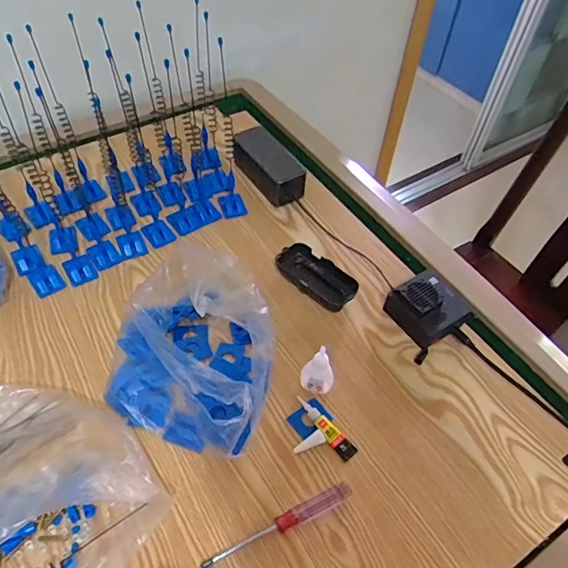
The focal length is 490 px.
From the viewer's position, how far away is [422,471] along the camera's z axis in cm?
50.2

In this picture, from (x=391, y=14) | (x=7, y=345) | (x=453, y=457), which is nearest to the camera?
(x=453, y=457)

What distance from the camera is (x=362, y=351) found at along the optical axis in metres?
0.588

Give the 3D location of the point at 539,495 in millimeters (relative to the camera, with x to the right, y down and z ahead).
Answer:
(259, 215, 489)

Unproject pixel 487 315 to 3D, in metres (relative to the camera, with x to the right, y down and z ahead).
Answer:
(0.266, 0.042, 0.645)

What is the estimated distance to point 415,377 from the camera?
57.1 centimetres

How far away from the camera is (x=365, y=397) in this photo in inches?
21.64

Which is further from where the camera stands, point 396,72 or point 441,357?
point 396,72

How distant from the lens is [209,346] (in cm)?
58.0

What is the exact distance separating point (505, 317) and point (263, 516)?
1.307ft

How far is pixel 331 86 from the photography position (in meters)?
1.457

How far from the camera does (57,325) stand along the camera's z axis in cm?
58.7

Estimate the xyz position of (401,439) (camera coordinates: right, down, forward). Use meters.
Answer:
(0.126, 0.167, 0.521)

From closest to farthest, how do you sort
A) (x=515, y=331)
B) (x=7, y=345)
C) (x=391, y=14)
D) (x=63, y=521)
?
(x=63, y=521) → (x=7, y=345) → (x=515, y=331) → (x=391, y=14)

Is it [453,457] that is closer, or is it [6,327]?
[453,457]

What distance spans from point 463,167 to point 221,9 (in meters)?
1.419

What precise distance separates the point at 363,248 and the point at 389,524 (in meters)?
0.358

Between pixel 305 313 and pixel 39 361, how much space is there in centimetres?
31.6

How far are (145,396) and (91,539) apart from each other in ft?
0.459

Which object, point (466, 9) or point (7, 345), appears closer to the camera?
point (7, 345)

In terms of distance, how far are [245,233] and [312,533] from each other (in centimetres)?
40.4

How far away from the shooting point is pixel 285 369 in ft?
1.865

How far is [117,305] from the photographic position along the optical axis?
24.12 inches
